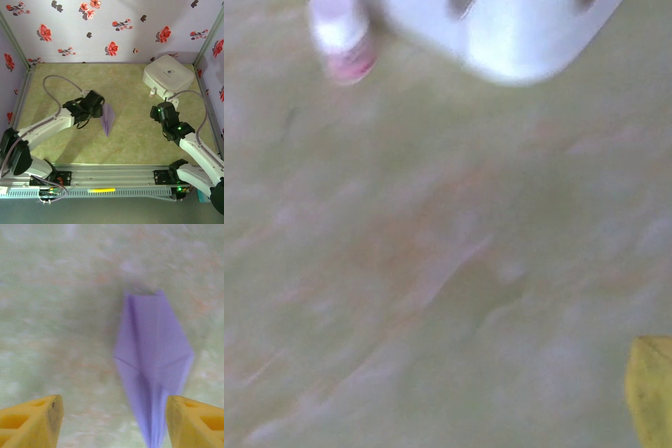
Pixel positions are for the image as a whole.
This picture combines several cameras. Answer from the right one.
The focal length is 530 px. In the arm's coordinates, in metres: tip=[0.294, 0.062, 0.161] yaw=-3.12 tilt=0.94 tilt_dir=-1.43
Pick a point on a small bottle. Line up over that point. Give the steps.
Small bottle: at (338, 34)
Going straight down, the gripper lands at: (477, 411)
Gap right in the picture ≈ -0.057 m
Gap up in the picture ≈ 0.180 m
Picture right, in the arm's axes = (cos(yaw), sin(yaw)) = (cos(-3.12), sin(-3.12)) = (-1.000, -0.022)
Picture up, in the arm's axes = (-sin(yaw), cos(yaw)) = (0.022, -1.000)
Move = gap right × picture right + gap up × picture up = -0.057 × (-1.000, -0.022) + 0.180 × (0.022, -1.000) = (0.061, -0.179) m
Target = tip + move = (0.294, 0.062) + (0.061, -0.179) = (0.355, -0.117) m
Distance to move = √(0.061² + (-0.179)²) = 0.189 m
Lined up before moving (within 0.02 m)? 0.189 ≥ 0.02, so no
